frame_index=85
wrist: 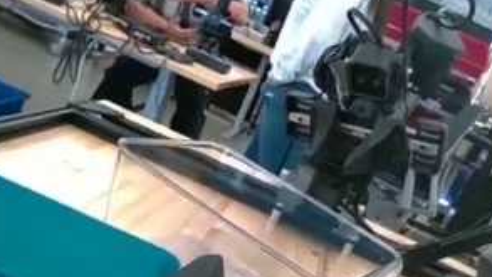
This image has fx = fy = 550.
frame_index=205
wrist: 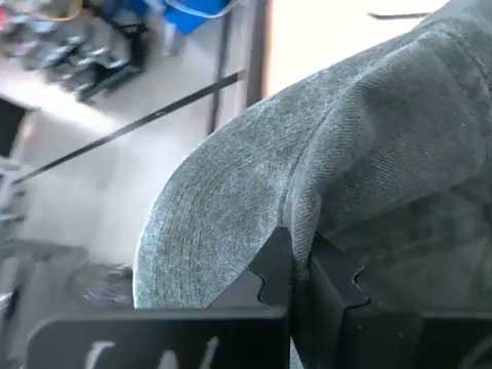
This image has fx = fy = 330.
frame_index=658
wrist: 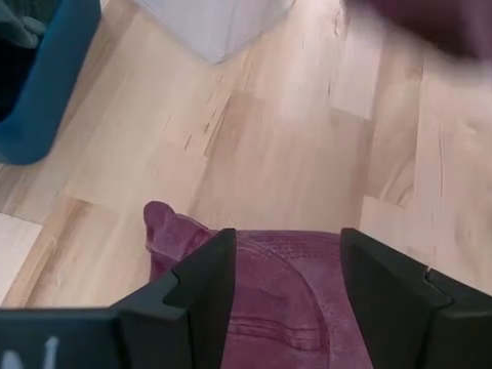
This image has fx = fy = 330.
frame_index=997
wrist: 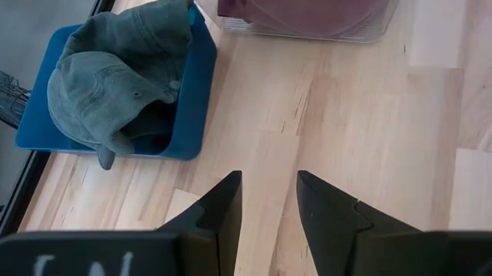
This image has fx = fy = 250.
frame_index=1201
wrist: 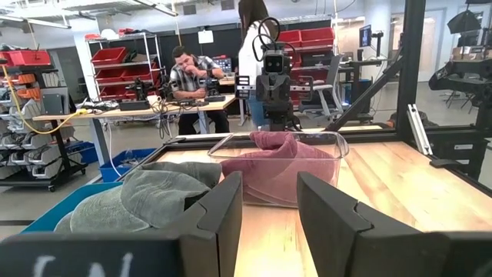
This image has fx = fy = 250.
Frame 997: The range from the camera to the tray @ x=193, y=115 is 287 millimeters.
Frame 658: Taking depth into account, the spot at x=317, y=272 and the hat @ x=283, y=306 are 33 millimeters apart.
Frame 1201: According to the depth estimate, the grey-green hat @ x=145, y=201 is 296 millimeters from the camera.
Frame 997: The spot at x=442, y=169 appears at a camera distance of 226 millimeters.
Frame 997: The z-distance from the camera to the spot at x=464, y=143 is 226 millimeters.
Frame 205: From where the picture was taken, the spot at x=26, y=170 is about 3846 millimeters away.
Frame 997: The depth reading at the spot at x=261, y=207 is 271 millimeters.
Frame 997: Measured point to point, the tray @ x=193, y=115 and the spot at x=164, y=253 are 261 millimeters apart.
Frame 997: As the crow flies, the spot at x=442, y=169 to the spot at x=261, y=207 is 176 millimeters.
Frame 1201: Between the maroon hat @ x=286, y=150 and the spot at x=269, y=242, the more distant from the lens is the maroon hat @ x=286, y=150.
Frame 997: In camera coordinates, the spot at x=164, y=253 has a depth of 35 millimeters.
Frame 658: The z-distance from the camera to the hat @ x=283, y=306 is 222 millimeters.
